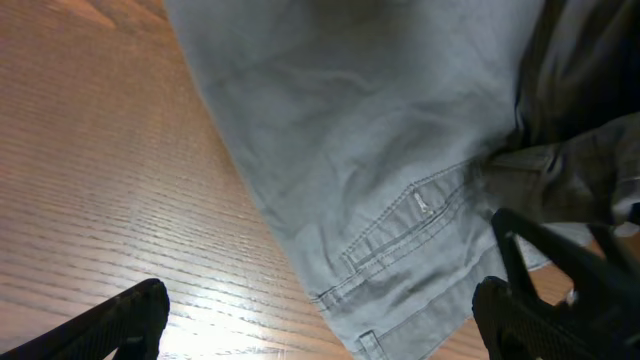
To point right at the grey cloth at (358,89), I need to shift 1.0 inches right and 1.1 inches up.
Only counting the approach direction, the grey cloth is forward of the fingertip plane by 6.6 inches.
